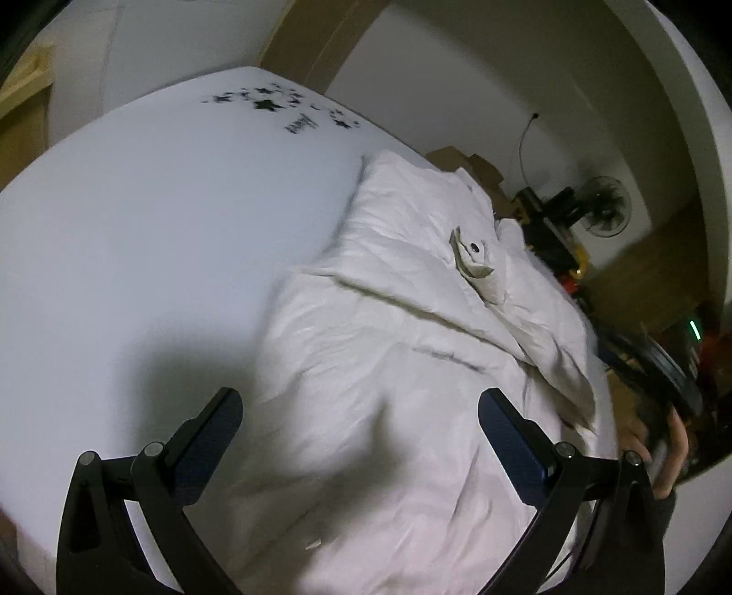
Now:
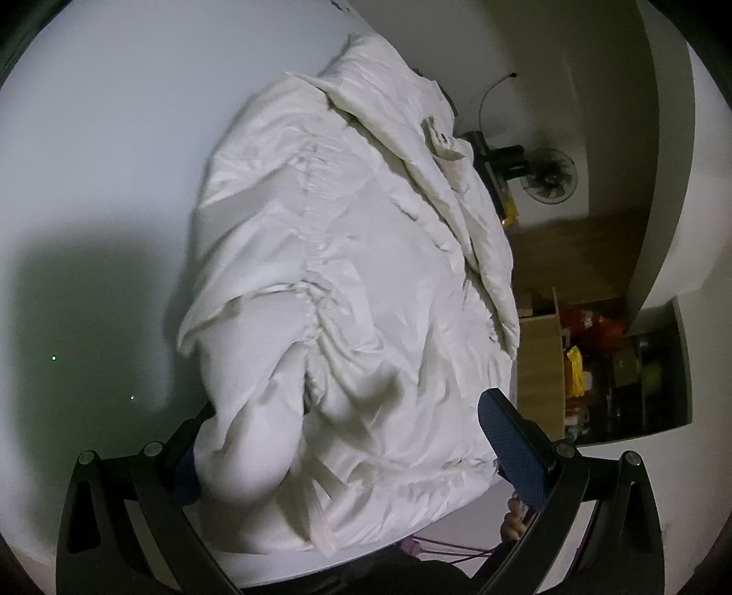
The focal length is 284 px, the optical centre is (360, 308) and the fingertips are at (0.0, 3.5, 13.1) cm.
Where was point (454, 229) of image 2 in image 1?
[499, 344]
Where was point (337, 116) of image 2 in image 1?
[348, 293]
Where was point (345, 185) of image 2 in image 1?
[359, 369]
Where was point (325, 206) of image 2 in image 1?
[339, 400]
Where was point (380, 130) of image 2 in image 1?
[391, 294]
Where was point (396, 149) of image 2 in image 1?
[413, 304]
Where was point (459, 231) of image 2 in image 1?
[503, 345]
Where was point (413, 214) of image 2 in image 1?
[448, 352]
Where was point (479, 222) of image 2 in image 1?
[523, 328]
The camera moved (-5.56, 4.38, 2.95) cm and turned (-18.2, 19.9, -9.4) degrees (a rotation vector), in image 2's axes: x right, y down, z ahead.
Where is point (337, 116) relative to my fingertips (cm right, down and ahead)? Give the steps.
Same point in image 1: (348, 293)
Lens distortion: large, but it mostly cancels out here
With the camera's turn undone = (348, 293) rotated by (18.2, -19.9, 9.4) degrees = (249, 181)
Disparity in x = 249 - 337 = -88 px
Pixels from centre = 249 - 360 = -111 px
Depth = (focal length * move right - pixels from centre * move ahead) / disparity = (284 * (-5.56) - (-111) * 2.95) / (-88) = (-1579.04 - (-327.45)) / (-88) = -1251.59 / (-88) = 14.2 cm
Right of the camera ≈ -1.4 cm
Down from the camera ≈ -11.6 cm
Offset = (right, down, depth) - fingertips = (-1.4, -11.6, 14.2) - (0.0, 3.5, 13.1) = (-1.4, -15.1, 1.1) cm
Between the fingers? no
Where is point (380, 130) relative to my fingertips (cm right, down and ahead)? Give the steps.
Same point in image 1: (391, 294)
Lens distortion: large, but it mostly cancels out here
With the camera's turn undone = (391, 294) rotated by (18.2, -19.9, 9.4) degrees = (299, 194)
Disparity in x = 299 - 380 = -81 px
Pixels from centre = 299 - 360 = -61 px
Depth = (focal length * move right - pixels from centre * move ahead) / disparity = (284 * (-5.56) - (-61) * 2.95) / (-81) = (-1579.04 - (-179.95)) / (-81) = -1399.09 / (-81) = 17.3 cm
Right of the camera ≈ 1.5 cm
Down from the camera ≈ -12.8 cm
Offset = (right, down, depth) - fingertips = (1.5, -12.8, 17.3) - (0.0, 3.5, 13.1) = (1.5, -16.3, 4.2) cm
Between the fingers? no
